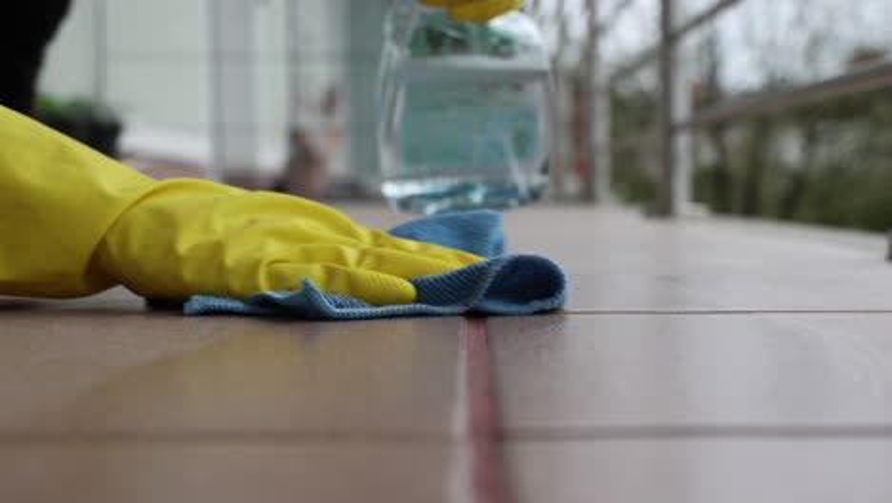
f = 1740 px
Prompt: Longest side of the folded cleaning cloth @ <431, 292> — how long? (in cm) No need to be exact.
Response: 20 cm.

